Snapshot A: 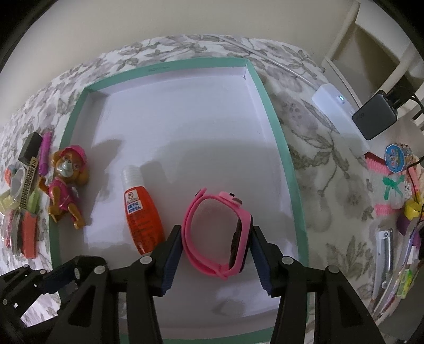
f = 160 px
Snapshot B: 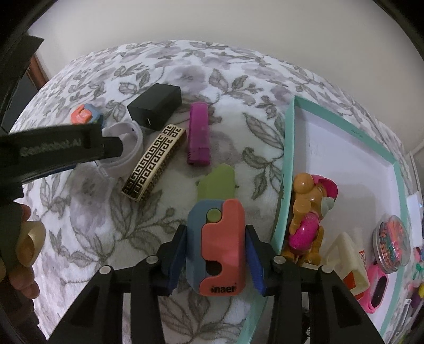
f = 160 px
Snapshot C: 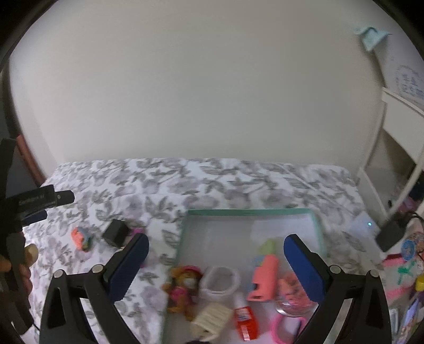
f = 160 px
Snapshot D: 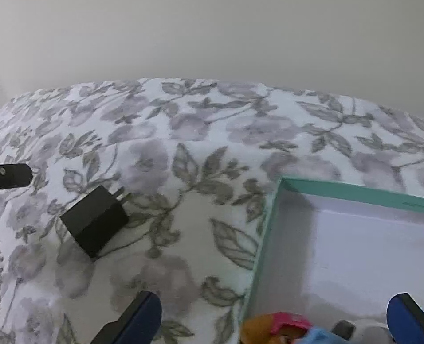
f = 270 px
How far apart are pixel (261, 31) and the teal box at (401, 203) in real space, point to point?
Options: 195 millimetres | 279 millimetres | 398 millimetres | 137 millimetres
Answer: 279 millimetres
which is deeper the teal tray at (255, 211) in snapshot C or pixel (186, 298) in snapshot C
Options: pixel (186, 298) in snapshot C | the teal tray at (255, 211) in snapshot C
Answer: the teal tray at (255, 211) in snapshot C
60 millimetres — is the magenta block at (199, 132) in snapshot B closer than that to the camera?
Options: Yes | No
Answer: No
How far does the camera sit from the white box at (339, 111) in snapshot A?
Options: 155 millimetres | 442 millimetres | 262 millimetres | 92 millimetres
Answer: 155 millimetres
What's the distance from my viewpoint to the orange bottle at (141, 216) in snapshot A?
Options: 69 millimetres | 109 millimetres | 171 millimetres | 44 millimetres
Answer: 109 millimetres
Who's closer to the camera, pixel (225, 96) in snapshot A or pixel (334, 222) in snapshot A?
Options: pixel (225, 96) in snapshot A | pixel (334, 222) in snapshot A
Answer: pixel (334, 222) in snapshot A
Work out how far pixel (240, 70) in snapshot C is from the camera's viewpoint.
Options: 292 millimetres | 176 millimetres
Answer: 292 millimetres
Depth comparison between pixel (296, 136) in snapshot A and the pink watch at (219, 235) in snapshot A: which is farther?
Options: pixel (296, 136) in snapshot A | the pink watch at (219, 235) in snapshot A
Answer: pixel (296, 136) in snapshot A
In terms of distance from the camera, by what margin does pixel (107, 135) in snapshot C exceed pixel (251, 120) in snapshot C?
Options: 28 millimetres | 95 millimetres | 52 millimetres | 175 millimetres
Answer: 95 millimetres
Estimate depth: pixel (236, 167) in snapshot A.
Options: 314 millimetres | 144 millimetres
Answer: 144 millimetres
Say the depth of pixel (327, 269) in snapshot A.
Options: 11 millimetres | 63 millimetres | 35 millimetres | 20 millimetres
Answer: 63 millimetres
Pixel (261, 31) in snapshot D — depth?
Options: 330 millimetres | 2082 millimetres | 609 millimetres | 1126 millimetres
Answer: 330 millimetres
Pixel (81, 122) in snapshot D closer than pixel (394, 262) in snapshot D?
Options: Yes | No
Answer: No
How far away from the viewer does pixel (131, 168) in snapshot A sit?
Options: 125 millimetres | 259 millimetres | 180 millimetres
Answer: 125 millimetres
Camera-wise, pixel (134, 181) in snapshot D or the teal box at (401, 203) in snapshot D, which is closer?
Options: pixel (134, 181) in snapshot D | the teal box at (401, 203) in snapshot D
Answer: the teal box at (401, 203) in snapshot D
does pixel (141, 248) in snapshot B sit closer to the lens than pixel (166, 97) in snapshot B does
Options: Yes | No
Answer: Yes
